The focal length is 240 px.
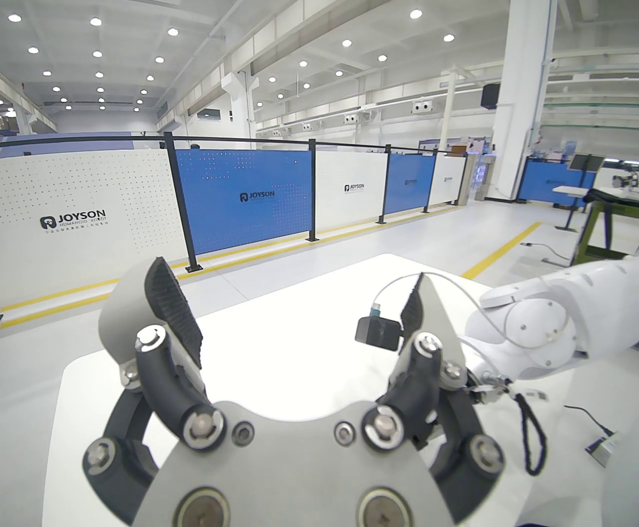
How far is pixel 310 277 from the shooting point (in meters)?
2.08

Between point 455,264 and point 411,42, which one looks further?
point 411,42

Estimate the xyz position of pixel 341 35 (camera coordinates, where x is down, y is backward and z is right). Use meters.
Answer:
(-7.094, -6.943, 1.191)

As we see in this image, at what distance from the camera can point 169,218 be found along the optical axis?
199.8 centimetres

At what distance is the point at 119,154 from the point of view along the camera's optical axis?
165.3 cm

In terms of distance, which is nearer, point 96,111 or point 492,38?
point 492,38

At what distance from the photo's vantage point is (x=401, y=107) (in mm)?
6855

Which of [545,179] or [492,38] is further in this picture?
[492,38]

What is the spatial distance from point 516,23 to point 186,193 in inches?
295.97

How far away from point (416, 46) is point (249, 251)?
324.58 inches

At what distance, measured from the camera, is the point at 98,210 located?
168.5cm

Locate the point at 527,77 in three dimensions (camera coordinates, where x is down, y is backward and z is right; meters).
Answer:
(-4.055, -4.572, 4.820)

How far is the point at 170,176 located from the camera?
6.237ft

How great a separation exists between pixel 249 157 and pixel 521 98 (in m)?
6.45

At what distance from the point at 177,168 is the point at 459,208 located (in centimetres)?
494.4

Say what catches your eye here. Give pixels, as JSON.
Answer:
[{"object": "cable", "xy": [590, 416]}]

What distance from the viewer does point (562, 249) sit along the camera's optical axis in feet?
9.26

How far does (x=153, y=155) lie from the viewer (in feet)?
5.84
